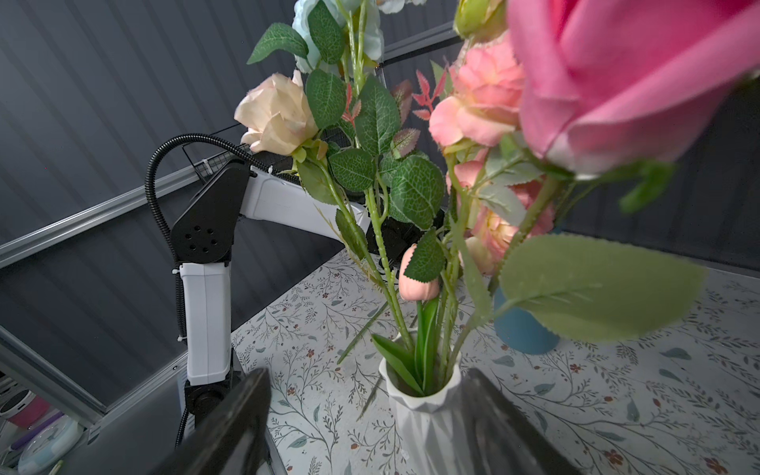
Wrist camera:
[request] Would a stick that only spans the distance from the camera to the white vase at x=428, y=418 be long enough to touch the stem at x=526, y=225 from the camera?
[reply] yes
[request] To crop the pink tulip bud at x=415, y=291 out of the photo while keeping the white vase at x=428, y=418, which edge should you trim from: bottom or top?
[reply] top
[request] Considering only the white vase at x=428, y=418 and the stem at x=526, y=225, is the white vase at x=428, y=418 in the foreground or the background?
[reply] the background
[request] The stem at x=526, y=225 lands on which side, right or left, if the image is flipped top-to-bottom?
[reply] right
